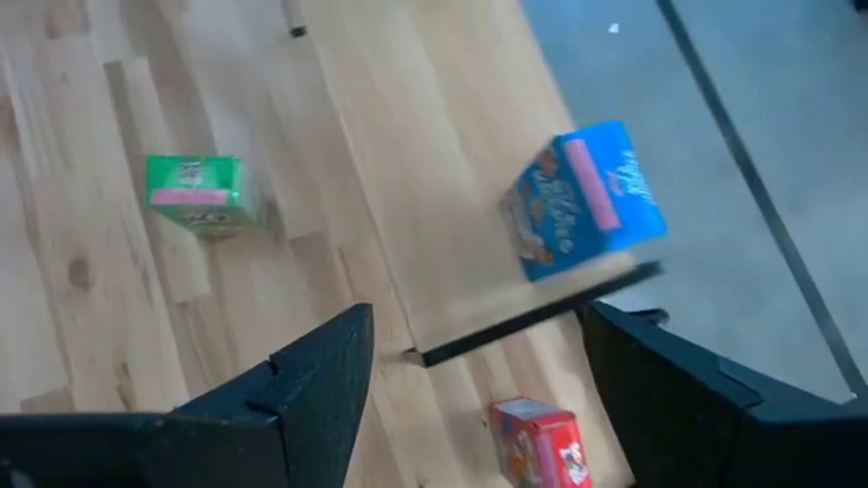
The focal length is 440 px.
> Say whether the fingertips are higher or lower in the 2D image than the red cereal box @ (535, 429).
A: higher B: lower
A
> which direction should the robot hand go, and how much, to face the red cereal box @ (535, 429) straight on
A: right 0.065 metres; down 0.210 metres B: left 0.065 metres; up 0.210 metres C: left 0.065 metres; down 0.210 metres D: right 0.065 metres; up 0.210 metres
A
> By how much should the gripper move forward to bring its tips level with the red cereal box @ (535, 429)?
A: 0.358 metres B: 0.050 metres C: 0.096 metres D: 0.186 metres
D
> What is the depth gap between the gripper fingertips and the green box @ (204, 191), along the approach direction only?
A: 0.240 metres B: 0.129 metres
A
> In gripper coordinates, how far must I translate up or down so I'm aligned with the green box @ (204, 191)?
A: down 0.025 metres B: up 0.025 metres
A
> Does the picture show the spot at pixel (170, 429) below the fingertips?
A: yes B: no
A
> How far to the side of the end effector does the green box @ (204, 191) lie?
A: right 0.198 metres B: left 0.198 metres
B
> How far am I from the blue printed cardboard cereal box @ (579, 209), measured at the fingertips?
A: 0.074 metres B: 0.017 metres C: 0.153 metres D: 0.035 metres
C
